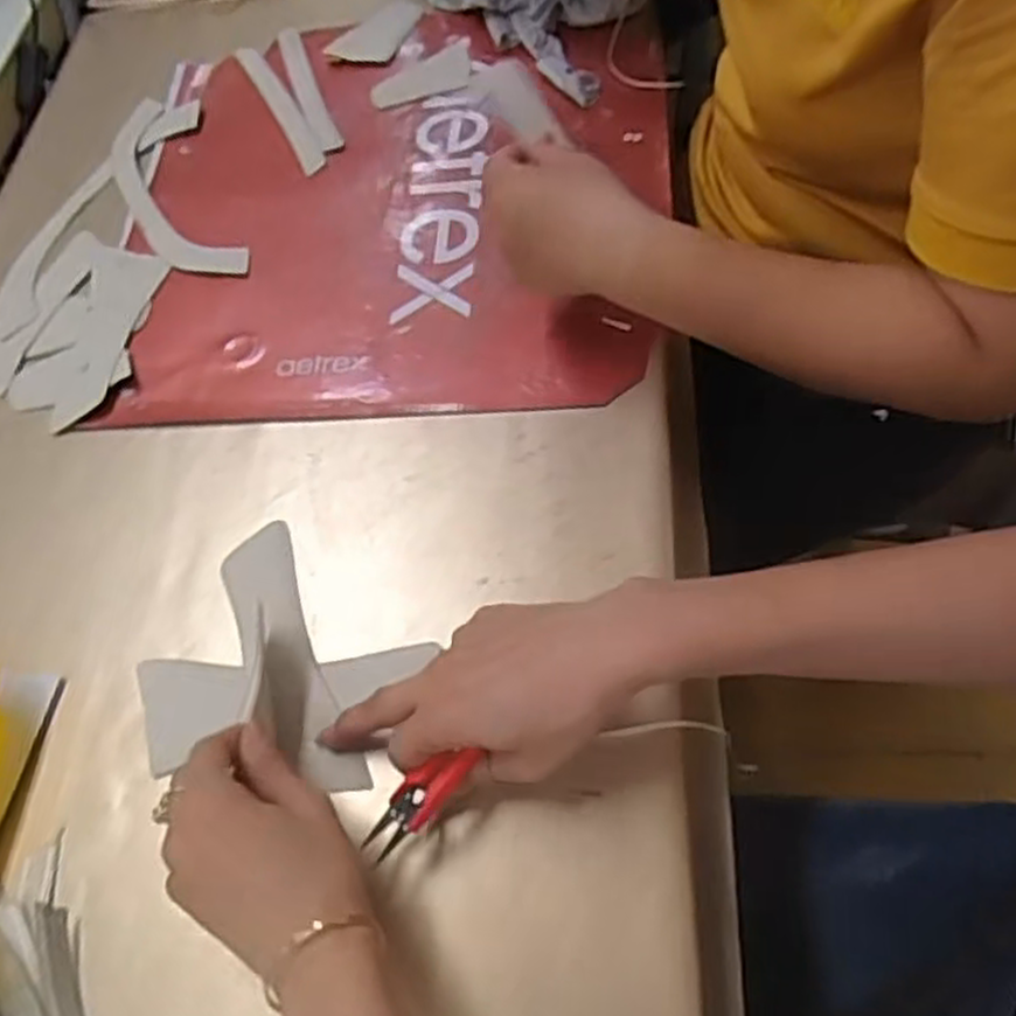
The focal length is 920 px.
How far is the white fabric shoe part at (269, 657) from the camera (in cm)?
47.7
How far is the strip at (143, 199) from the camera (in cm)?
70.1
